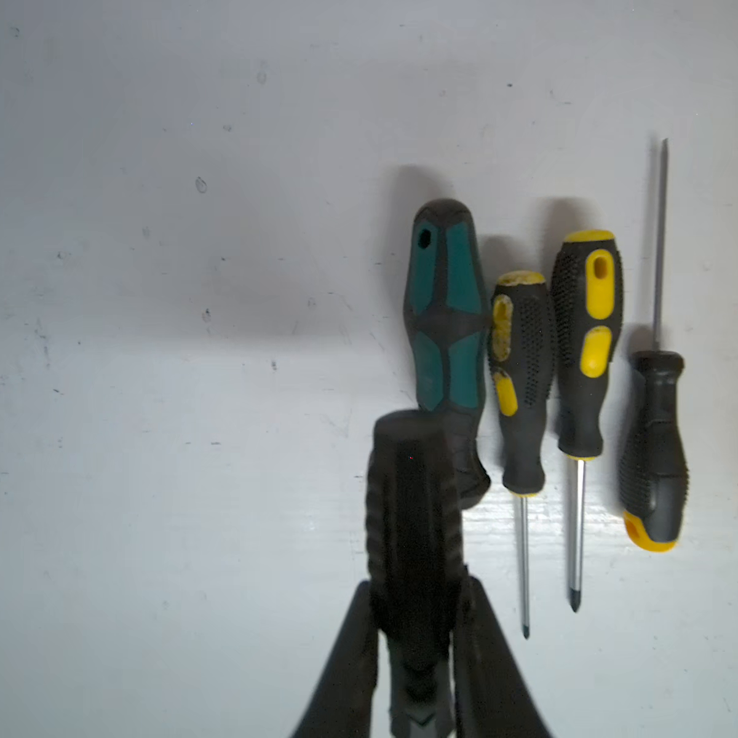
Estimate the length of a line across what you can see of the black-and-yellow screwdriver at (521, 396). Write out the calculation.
Actual size ≈ 14.1 cm
Edges: (521, 270), (521, 599)
Size in the image = 599 - 270 = 329 px
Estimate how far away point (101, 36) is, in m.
0.155
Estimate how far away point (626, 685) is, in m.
0.199
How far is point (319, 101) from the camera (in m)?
0.159
